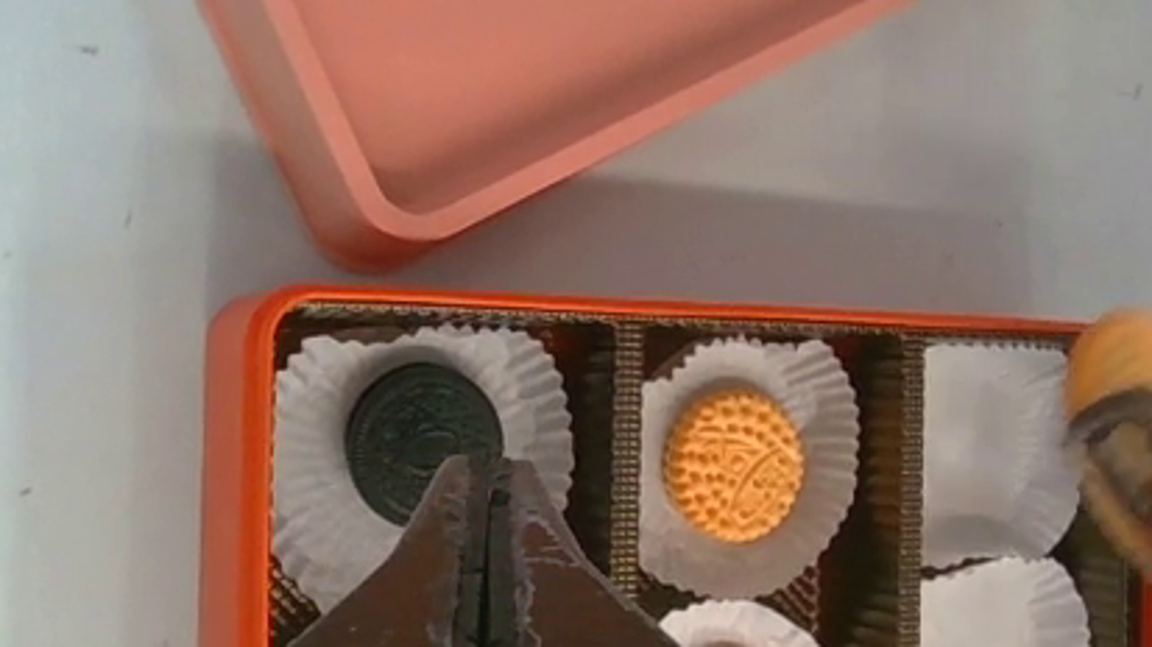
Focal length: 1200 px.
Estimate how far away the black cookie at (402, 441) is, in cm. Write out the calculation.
True size ≈ 4.4 cm
Endpoints: (352, 478), (476, 388)
Apparent size = √((476 - 352)² + (478 - 388)²) = 153 px
Distance from the camera = focal length · true size / apparent size = 1200 · 4.4 / 153 = 34.5 cm
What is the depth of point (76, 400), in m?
0.315
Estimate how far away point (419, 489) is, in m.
0.338
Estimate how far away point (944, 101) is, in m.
0.444
